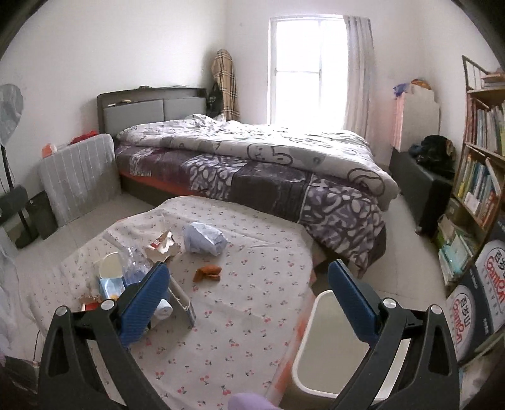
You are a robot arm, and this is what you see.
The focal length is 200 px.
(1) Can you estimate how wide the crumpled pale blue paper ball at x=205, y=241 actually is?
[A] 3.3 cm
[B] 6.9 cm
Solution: [B]
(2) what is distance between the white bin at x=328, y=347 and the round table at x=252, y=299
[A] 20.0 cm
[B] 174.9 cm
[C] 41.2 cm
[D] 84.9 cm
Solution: [A]
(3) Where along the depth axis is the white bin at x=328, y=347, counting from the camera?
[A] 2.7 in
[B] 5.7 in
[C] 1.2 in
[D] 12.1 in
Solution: [D]
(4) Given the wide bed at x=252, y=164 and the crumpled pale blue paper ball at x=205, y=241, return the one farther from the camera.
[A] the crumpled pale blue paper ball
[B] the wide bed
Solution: [B]
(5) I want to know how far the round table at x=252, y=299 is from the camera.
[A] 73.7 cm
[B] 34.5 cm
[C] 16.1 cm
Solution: [B]
